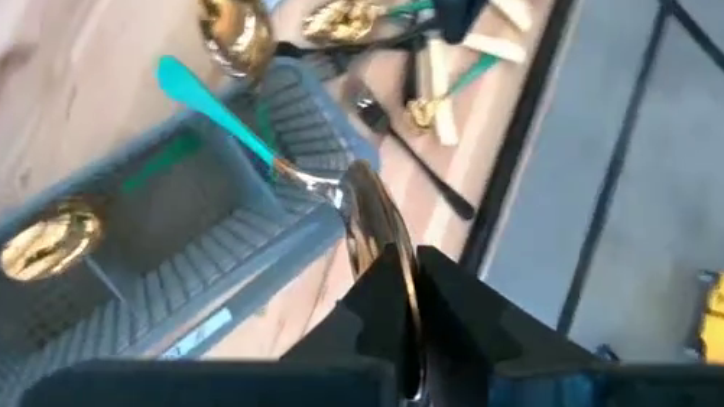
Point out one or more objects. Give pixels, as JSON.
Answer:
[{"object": "green-handled spoon", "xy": [239, 127]}]

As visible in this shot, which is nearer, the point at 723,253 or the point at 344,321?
the point at 344,321

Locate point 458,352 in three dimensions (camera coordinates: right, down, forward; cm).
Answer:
(1.5, 2.2, 7.1)

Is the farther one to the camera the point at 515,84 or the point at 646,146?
the point at 646,146

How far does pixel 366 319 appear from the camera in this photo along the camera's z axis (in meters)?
0.07

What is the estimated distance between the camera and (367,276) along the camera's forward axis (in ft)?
0.28

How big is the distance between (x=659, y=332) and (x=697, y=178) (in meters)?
0.67

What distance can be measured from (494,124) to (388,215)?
17.69 inches

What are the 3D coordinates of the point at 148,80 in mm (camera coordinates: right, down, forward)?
(-170, -99, 371)

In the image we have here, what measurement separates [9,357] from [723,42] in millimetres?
2596

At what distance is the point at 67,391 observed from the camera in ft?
0.11

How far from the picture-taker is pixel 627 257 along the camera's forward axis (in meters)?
1.79

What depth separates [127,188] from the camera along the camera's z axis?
1.209 ft

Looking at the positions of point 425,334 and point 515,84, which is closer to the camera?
point 425,334

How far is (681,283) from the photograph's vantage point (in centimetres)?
194.8

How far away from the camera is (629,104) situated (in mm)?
1739

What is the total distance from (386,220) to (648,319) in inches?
84.17

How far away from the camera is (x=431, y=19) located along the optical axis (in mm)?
475
